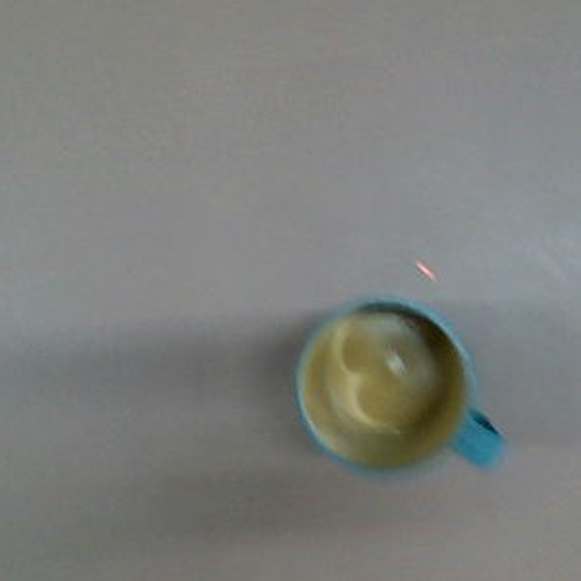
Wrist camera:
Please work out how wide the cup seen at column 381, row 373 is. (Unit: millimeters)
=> ~96 millimeters
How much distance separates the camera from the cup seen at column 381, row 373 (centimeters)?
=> ~41.9 centimeters
